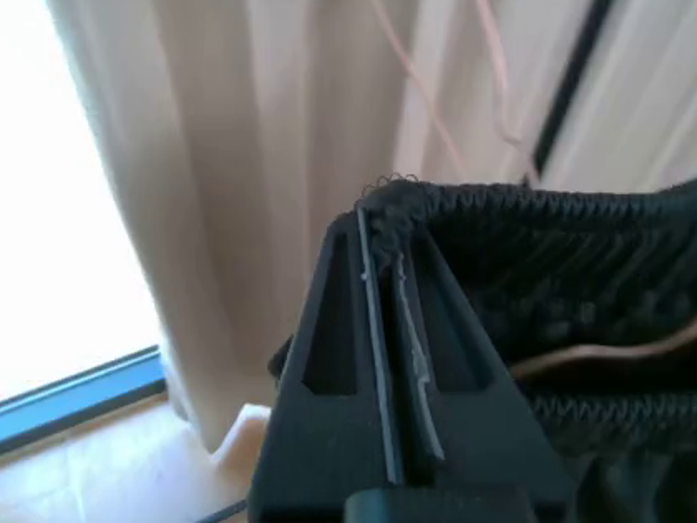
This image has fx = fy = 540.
farther of the spot at x=362, y=105 and the spot at x=248, y=407: the spot at x=248, y=407
3D distance between the spot at x=248, y=407 and the spot at x=126, y=512: 318 millimeters
true distance the spot at x=90, y=472 to the spot at x=362, y=105: 979 millimeters
viewer distance to the spot at x=126, y=512: 1092 millimeters
the spot at x=198, y=455 → the spot at x=228, y=425 length: 89 millimeters
the spot at x=228, y=425 depth (from camera): 1209 millimeters
lens-to-spot at x=198, y=455 distance: 1186 millimeters
the spot at x=90, y=472 camera distance: 1141 millimeters
